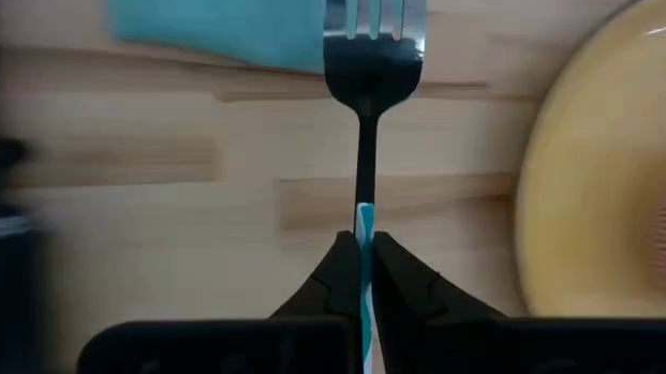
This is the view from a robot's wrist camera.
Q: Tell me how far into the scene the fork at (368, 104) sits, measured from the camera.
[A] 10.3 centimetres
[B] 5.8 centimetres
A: [A]
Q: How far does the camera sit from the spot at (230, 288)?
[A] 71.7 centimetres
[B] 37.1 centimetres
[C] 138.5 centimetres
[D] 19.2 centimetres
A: [D]
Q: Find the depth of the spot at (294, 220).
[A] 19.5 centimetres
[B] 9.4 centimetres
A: [A]
